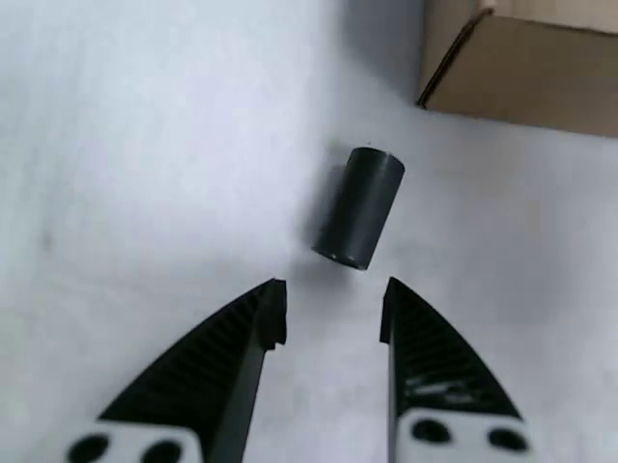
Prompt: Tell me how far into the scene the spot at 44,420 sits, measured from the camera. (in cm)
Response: about 14.6 centimeters

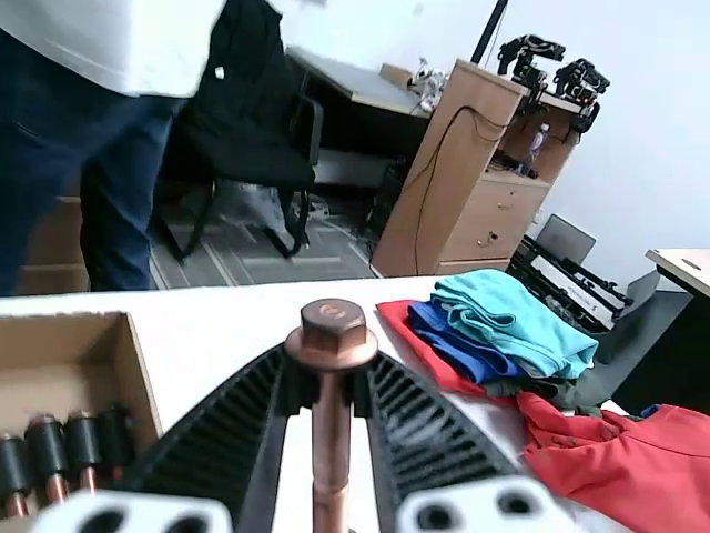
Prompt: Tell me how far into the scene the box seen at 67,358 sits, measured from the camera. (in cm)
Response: about 38.8 centimeters

